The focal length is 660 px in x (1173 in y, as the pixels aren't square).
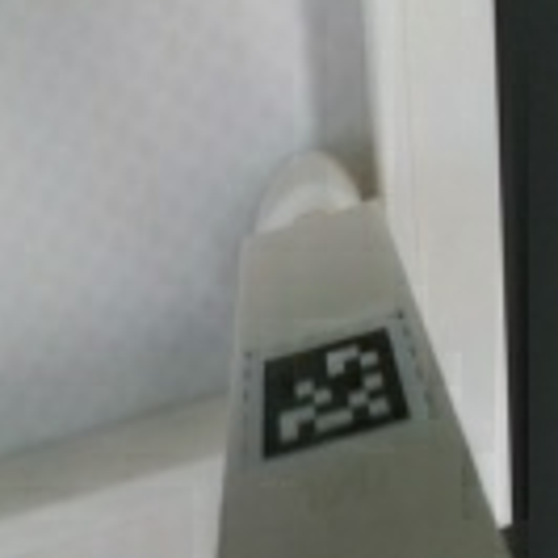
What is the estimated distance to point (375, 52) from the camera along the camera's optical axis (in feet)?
0.509

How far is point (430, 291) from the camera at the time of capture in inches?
6.48

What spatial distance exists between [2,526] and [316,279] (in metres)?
0.101

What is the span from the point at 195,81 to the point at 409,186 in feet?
0.199

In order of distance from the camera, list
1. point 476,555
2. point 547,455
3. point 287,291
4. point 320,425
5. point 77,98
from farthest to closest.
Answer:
point 547,455 → point 77,98 → point 287,291 → point 320,425 → point 476,555

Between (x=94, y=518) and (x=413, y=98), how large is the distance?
10.2cm

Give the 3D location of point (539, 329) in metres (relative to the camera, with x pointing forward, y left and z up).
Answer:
(0.196, -0.078, -0.008)

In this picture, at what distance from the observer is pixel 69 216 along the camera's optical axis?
0.187 meters

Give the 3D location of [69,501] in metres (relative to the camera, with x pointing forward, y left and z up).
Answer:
(0.175, 0.055, -0.033)

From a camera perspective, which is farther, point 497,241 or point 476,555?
point 497,241

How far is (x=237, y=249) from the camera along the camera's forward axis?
0.189m

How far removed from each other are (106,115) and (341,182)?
0.065 m

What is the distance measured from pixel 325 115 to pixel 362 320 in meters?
0.078

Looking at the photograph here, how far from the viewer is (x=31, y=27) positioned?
0.180 m

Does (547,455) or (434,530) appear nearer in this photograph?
(434,530)

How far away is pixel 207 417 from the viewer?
0.616 ft

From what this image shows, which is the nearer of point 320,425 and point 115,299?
point 320,425

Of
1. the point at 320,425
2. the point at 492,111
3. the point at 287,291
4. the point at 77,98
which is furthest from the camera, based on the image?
the point at 77,98

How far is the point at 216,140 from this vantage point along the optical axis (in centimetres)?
18.4

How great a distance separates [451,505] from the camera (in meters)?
0.077

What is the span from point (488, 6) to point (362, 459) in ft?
0.303

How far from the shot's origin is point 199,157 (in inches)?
7.27

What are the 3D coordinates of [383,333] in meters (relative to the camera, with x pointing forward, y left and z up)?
(0.105, -0.017, -0.005)
